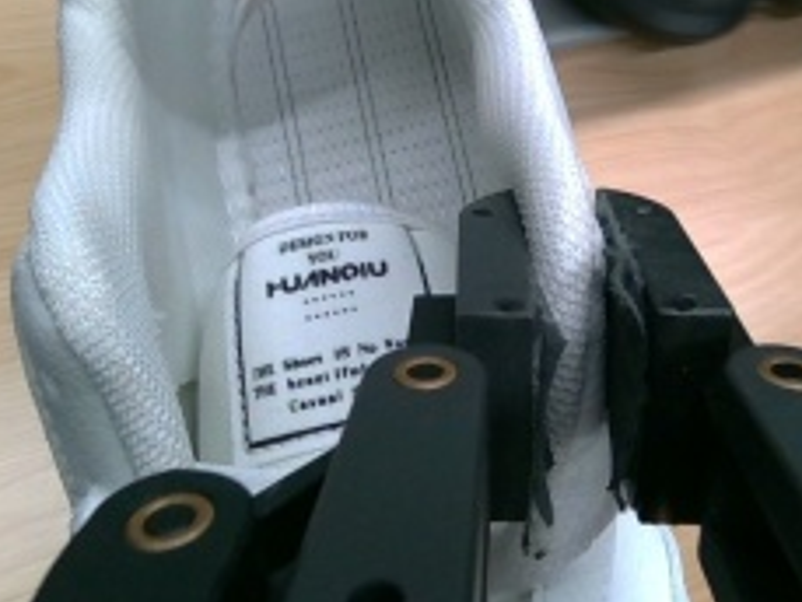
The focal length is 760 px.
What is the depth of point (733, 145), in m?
0.347
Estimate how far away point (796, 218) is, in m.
0.336
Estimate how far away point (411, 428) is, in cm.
6.6
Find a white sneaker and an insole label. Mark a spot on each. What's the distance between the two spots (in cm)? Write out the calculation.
White sneaker: pixel (306, 61), depth ≈ 18.4 cm
Insole label: pixel (330, 285), depth ≈ 15.2 cm
Difference across the image ≈ 5.4 cm
Depth difference = 18.4 − 15.2 = 3.2 cm
Distance = √(difference across the image² + depth difference²) = √(5.4² + 3.2²) = 6.3 cm
